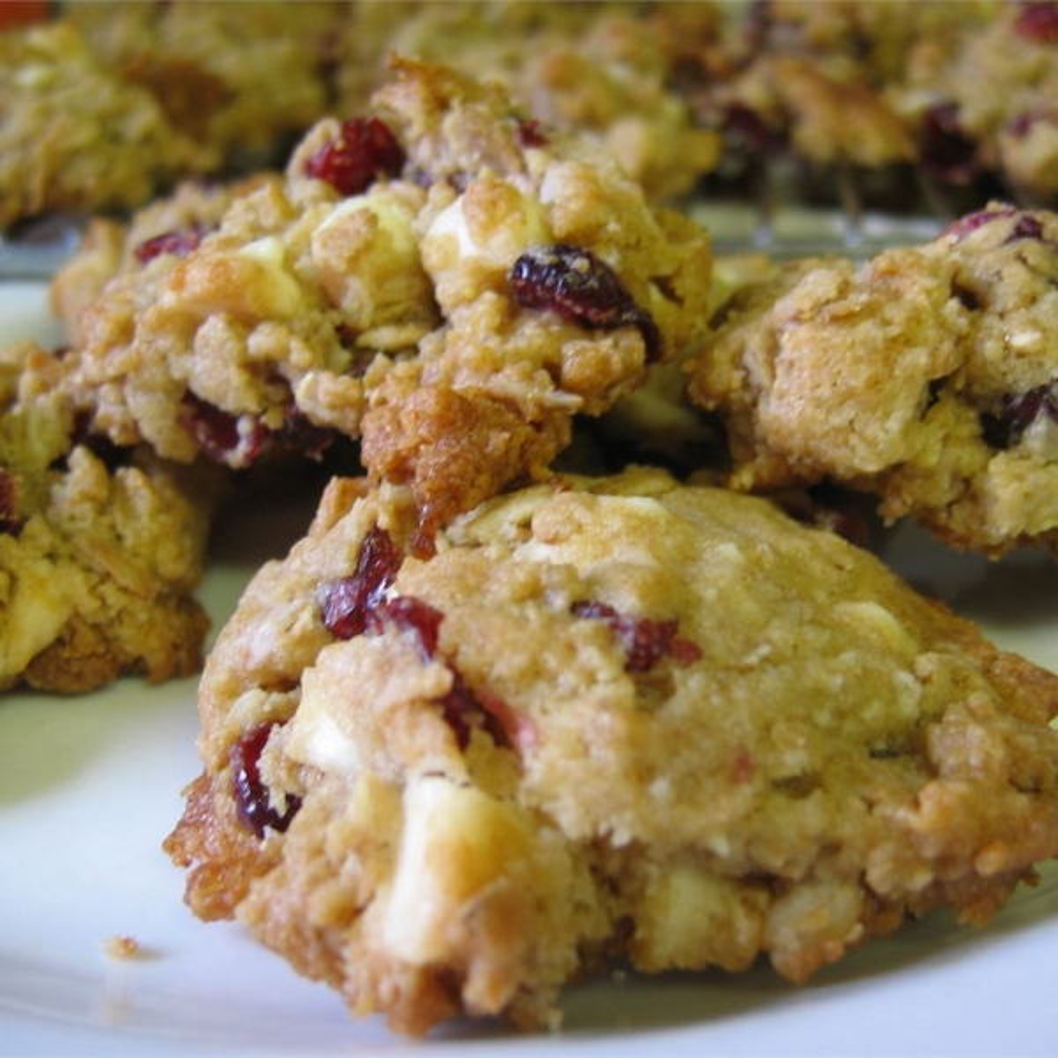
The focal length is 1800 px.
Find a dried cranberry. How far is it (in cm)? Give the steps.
Position in the image: (579, 291)
Edge pixels: (517, 260), (656, 330)
Apparent size = sqrt((656 - 517)^2 + (330 - 260)^2) = 156 px
Actual size: about 1.4 cm
Depth = focal length * actual size / apparent size = 1800 * 1.4 / 156 = 16.2 cm
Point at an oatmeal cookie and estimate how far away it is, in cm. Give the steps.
Position in the image: (401, 302)
Edge pixels: (67, 376), (707, 238)
Apparent size = sqrt((707 - 67)^2 + (376 - 238)^2) = 655 px
Actual size: about 6.2 cm
Depth = focal length * actual size / apparent size = 1800 * 6.2 / 655 = 17.0 cm
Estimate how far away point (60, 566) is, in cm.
17.4
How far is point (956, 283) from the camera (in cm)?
16.6
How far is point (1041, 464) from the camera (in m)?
0.16
